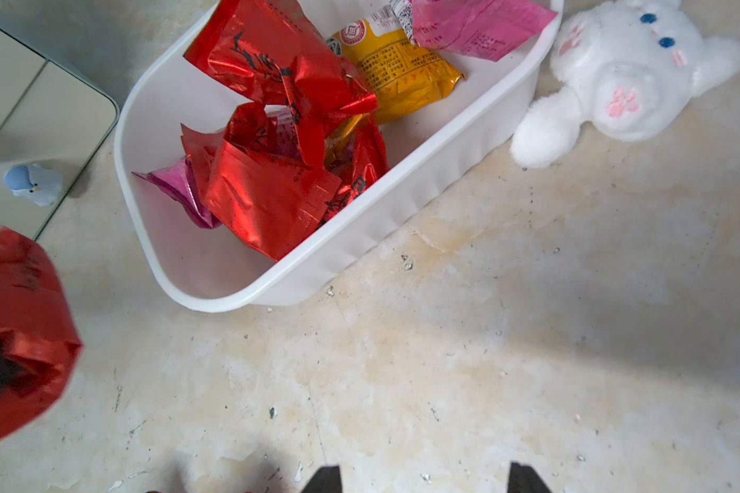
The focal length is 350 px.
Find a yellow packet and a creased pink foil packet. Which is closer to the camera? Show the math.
Yellow packet: pixel (410, 76), depth ≈ 20.0 cm
Creased pink foil packet: pixel (473, 14), depth ≈ 14.6 cm
Compare the depths: 14.6 < 20.0
Answer: creased pink foil packet
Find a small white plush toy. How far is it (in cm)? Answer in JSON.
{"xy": [634, 60], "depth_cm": 17.0}
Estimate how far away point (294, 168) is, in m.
0.184
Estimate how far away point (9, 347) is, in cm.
12.9
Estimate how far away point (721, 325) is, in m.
0.176
